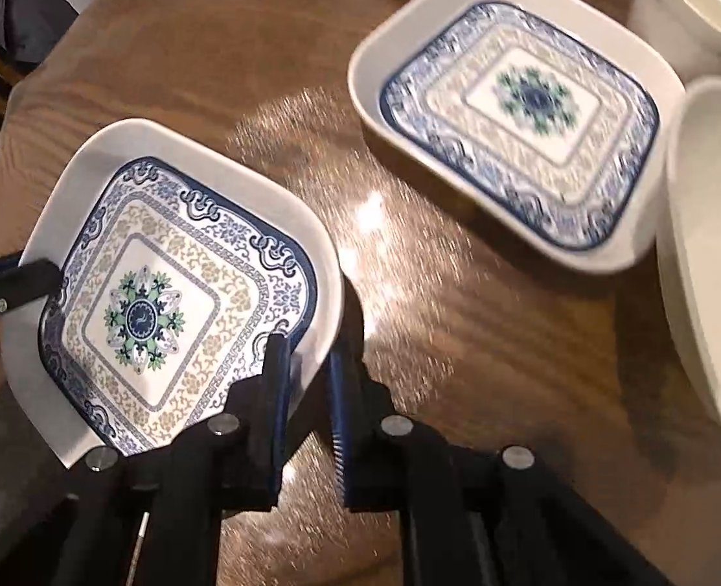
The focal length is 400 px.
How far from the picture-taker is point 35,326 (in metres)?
0.143

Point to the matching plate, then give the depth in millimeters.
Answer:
[509,109], 157 millimeters

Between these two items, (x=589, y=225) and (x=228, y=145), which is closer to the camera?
(x=589, y=225)

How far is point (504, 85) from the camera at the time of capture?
16.0cm

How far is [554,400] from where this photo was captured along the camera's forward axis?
13.1 cm

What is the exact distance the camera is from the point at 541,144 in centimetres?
15.2

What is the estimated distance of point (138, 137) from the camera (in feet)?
0.486

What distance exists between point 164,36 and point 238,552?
291mm

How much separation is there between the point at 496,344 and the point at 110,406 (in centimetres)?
15.8

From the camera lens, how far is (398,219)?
152 mm

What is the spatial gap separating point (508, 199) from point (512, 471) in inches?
4.29

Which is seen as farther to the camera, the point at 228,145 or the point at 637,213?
the point at 228,145

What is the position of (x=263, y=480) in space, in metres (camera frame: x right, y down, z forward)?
(-0.018, 0.037, 0.071)

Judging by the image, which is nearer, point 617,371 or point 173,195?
point 617,371

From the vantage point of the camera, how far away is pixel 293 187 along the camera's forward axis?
0.160 m

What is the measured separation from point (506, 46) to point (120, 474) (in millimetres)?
226

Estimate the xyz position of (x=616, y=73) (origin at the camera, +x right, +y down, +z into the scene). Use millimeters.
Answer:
(142, -109, 156)

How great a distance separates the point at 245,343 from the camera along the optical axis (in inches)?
5.55
